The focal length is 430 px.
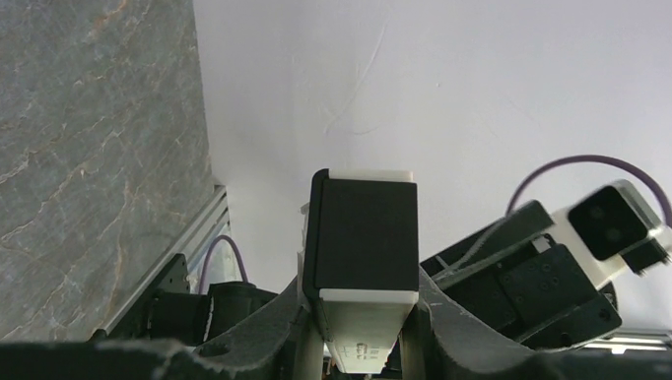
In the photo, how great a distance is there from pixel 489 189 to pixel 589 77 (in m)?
0.24

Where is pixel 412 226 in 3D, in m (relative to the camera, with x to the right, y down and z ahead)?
(0.016, 0.008, 0.086)

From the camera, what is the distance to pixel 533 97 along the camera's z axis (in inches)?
26.59

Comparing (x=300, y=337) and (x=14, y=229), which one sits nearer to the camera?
(x=300, y=337)

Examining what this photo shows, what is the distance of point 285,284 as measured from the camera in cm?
86.4

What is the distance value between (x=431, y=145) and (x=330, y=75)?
20.4cm

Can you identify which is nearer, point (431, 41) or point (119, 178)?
point (119, 178)

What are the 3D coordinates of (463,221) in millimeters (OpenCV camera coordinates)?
(238, 60, 772)

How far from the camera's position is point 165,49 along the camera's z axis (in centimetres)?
54.9

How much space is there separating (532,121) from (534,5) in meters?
0.18

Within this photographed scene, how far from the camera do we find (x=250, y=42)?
678 millimetres

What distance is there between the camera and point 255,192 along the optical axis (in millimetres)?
784

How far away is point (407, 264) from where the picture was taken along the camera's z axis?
8.3cm

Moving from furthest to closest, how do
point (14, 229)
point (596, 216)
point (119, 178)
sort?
point (119, 178), point (14, 229), point (596, 216)

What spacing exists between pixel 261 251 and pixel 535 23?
618mm

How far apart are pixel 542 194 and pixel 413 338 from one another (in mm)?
740

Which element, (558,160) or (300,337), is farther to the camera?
(558,160)

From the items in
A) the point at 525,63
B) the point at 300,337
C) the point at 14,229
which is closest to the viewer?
the point at 300,337

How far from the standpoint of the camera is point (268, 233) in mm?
818

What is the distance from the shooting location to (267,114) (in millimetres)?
723

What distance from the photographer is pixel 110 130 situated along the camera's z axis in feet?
1.46

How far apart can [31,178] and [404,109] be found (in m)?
0.52

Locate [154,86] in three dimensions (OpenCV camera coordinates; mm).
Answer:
(-215, -123, 526)
